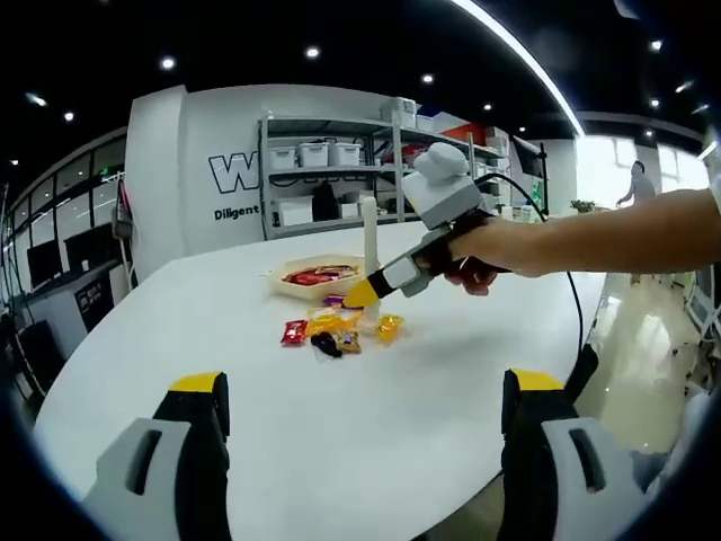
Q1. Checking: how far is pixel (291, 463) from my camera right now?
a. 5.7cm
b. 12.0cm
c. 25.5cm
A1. b

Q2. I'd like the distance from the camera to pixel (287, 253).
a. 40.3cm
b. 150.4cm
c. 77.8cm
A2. c

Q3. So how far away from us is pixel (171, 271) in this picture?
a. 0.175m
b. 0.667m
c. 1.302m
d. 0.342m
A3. b

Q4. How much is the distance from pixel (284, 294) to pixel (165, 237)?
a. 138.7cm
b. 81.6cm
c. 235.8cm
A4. c

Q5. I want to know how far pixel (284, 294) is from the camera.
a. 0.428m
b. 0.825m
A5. a

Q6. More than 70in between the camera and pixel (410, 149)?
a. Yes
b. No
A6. a

